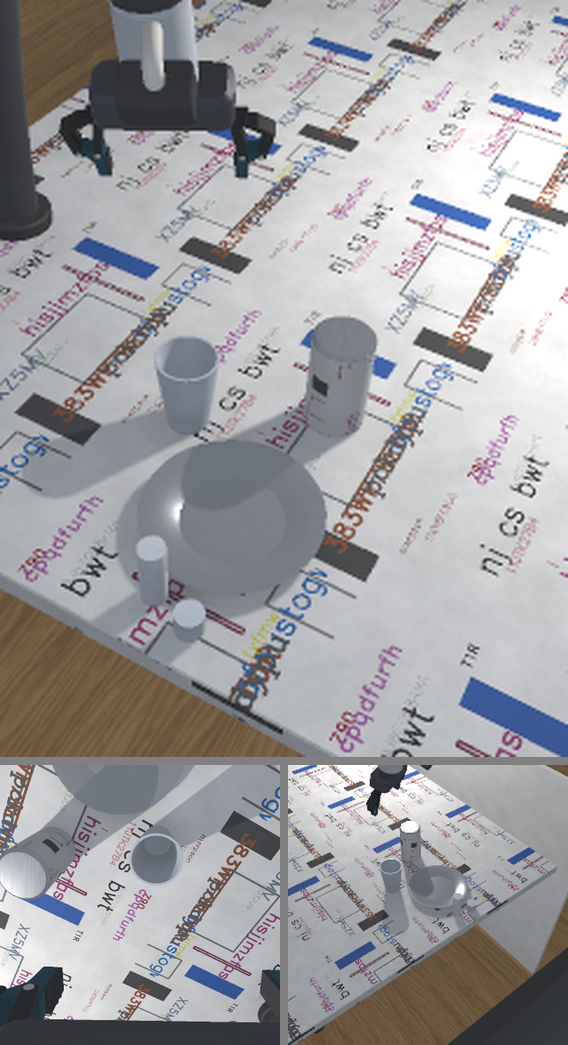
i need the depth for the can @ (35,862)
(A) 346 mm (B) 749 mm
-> (A) 346 mm
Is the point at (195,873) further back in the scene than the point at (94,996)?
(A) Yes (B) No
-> (B) No
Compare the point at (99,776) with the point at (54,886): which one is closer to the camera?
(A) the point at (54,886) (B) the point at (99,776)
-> (B) the point at (99,776)
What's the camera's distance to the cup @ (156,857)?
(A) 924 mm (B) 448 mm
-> (B) 448 mm
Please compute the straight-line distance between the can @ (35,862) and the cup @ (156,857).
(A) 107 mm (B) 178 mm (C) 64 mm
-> (B) 178 mm
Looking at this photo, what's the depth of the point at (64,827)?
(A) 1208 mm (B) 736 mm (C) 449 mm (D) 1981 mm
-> (C) 449 mm
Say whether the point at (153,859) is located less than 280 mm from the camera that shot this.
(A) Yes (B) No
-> (B) No
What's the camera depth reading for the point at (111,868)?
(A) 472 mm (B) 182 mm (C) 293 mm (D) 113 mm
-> (A) 472 mm
